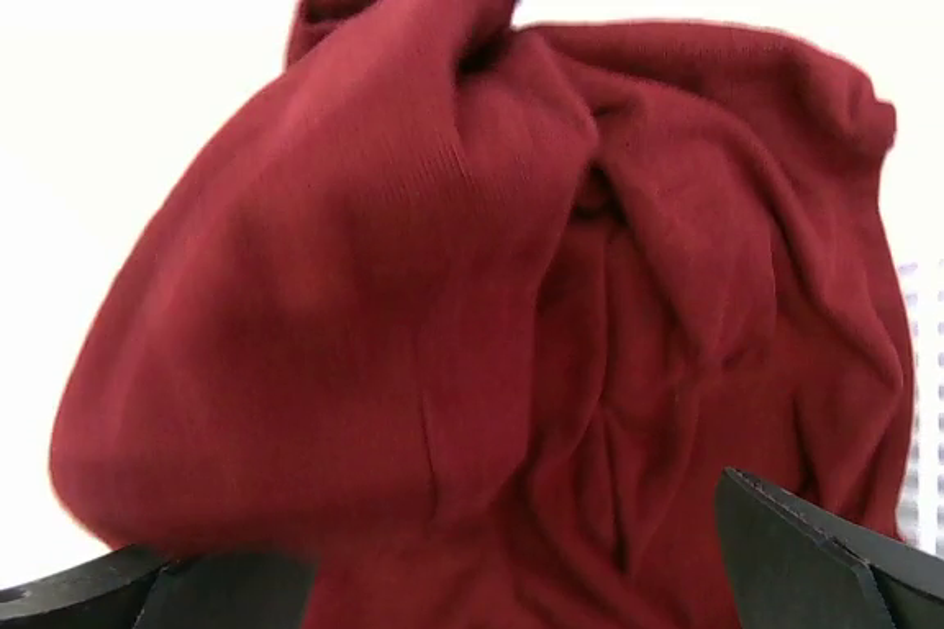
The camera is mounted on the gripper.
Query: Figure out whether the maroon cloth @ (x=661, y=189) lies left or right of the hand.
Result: right
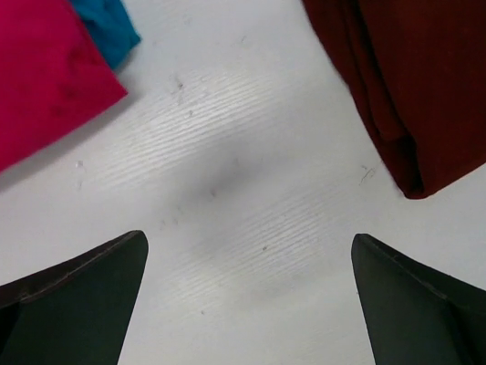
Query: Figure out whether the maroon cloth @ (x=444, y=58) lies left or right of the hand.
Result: right
